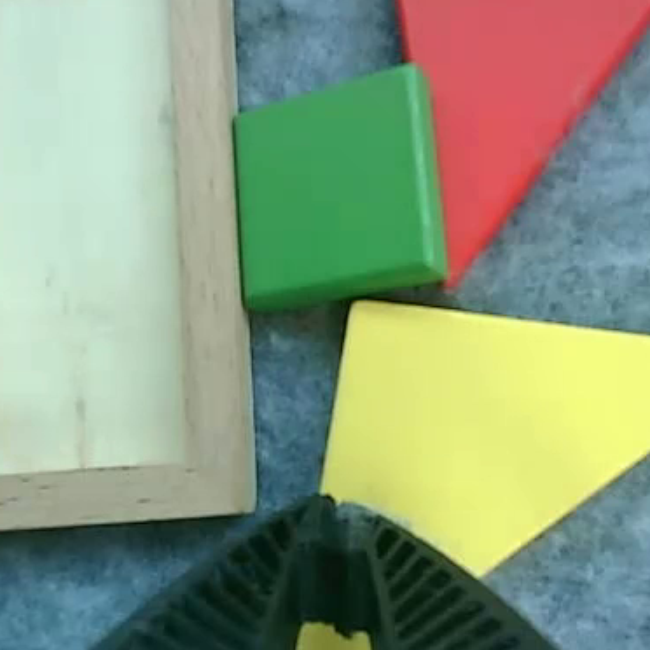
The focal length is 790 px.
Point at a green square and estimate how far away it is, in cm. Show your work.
Location: (336, 184)
Opposite edges: (324, 88), (347, 298)
Apparent size = √((347 − 324)² + (298 − 88)²) = 211 px
Real size ≈ 3.6 cm
Depth = focal length × real size / apparent size = 790 × 3.6 / 211 = 13.5 cm
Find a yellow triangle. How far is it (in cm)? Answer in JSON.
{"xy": [507, 425], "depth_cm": 12.5}
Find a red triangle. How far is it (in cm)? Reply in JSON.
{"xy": [516, 48], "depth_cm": 13.5}
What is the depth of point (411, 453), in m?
0.128
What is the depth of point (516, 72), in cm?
13.4
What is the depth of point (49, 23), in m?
0.150
